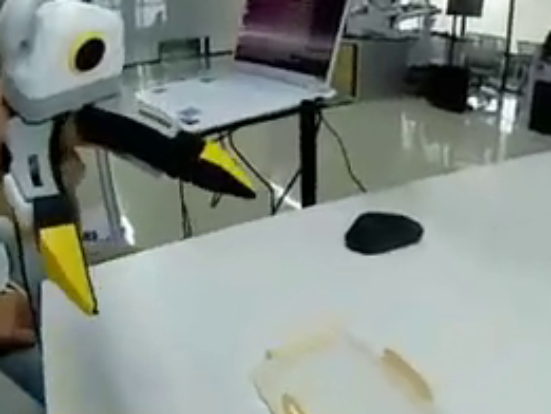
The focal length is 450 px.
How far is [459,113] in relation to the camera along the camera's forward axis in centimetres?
444.9

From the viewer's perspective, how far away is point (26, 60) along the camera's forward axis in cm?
23.1

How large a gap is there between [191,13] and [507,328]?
5.451 metres

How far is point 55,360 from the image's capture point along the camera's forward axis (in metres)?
0.384

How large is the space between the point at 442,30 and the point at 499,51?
2.483ft

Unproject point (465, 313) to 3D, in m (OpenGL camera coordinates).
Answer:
(0.192, -0.111, -0.416)

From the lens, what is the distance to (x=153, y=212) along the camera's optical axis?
241.5 centimetres

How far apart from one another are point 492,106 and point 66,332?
5.137 meters

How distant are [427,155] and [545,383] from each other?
3063 millimetres

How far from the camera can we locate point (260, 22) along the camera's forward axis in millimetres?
835

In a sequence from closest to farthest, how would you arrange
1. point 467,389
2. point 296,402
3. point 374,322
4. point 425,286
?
point 296,402 → point 467,389 → point 374,322 → point 425,286

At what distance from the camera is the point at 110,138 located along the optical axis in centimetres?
29.7

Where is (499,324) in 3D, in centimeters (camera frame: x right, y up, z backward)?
(22.1, -11.9, -39.4)

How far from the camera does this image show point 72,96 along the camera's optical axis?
258mm

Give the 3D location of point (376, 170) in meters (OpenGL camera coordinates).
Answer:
(0.675, 0.249, -2.922)

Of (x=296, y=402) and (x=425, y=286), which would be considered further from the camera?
(x=425, y=286)

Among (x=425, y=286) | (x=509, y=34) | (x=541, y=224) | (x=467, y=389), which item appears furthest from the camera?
(x=509, y=34)

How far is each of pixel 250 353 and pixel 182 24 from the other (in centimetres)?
538.2

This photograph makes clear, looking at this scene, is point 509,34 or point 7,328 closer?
point 7,328

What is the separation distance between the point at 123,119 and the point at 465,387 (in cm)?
33.8

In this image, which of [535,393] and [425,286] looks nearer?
[535,393]

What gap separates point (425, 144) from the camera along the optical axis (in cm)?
343.9

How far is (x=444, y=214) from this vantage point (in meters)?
0.622
